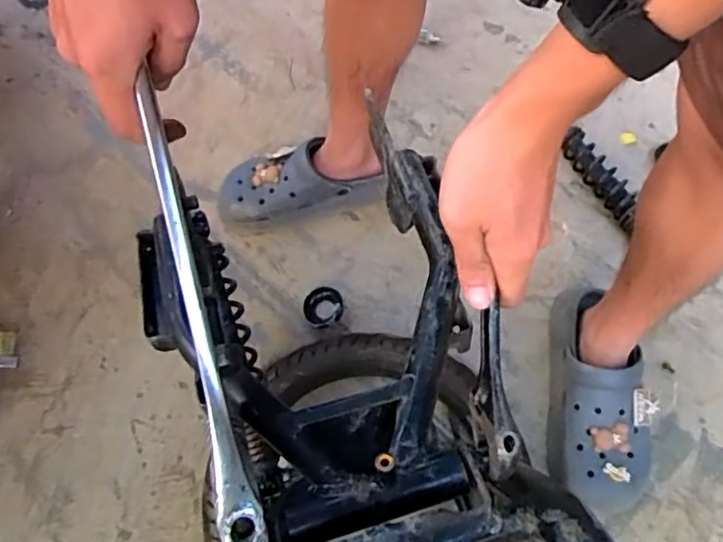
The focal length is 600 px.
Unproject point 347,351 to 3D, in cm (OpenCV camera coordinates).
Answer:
(-1.7, 9.8, 73.0)

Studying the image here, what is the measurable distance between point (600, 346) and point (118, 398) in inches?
23.64

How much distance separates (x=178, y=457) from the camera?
751 mm

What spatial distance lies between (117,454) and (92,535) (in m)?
0.093

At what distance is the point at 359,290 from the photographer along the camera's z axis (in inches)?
32.58

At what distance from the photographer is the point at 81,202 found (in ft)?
2.972

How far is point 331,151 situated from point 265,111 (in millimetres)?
217

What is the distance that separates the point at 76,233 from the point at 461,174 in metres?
0.741

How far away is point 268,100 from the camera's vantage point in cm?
96.7

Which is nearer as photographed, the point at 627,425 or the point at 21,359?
the point at 627,425

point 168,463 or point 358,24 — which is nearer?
point 358,24

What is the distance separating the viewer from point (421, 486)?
1.153 ft

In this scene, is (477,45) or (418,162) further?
(477,45)

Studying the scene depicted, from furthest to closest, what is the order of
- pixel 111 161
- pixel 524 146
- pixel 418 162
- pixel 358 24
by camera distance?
pixel 111 161 → pixel 358 24 → pixel 418 162 → pixel 524 146

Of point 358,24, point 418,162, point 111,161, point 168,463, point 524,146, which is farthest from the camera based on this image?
point 111,161

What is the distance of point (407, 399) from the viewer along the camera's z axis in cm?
37.8

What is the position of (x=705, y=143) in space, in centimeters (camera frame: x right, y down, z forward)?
(25.5, -9.5, 44.5)

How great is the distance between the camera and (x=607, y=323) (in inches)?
26.43

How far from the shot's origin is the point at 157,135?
0.327 meters

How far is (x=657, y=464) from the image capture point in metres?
0.720

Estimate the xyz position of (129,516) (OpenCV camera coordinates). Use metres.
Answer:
(-0.278, 0.295, 0.719)

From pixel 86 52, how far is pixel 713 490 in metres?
0.786

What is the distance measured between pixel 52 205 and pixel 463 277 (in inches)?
30.29
